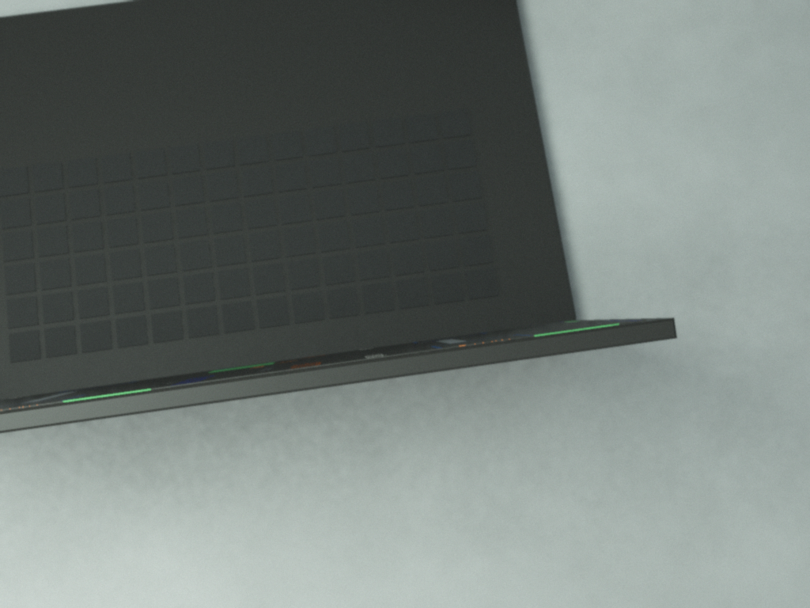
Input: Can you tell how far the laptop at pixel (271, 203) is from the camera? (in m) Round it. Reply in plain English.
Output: 0.73 meters from the camera.
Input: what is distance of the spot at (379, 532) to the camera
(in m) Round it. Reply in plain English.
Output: Around 0.70 meters.
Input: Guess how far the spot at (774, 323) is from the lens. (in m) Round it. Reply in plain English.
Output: Roughly 0.73 meters.
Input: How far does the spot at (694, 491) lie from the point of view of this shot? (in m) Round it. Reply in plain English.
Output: I'd say 0.70 meters.
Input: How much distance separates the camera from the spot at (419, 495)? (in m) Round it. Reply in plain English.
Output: Roughly 0.70 meters from the viewpoint.
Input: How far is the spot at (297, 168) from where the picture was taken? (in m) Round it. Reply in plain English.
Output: I'd say 0.74 meters.
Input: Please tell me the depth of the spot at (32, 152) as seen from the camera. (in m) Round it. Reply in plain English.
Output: About 0.74 meters.
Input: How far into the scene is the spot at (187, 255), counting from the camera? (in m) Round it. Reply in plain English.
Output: Somewhere near 0.73 meters.
